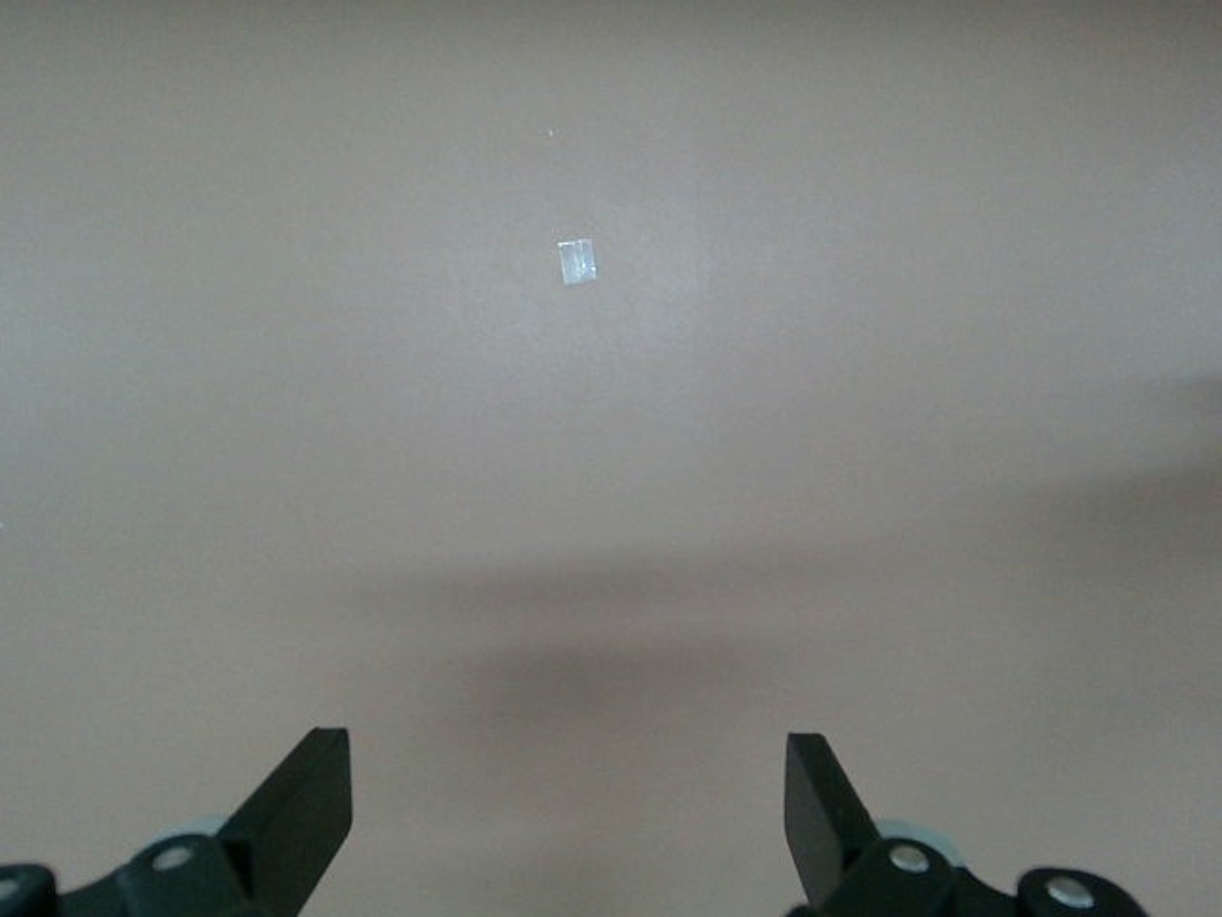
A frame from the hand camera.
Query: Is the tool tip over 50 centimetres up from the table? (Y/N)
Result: N.
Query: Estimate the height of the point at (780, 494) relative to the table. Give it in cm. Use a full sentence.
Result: Relative to the table, the height of the point at (780, 494) is 0.0 centimetres.
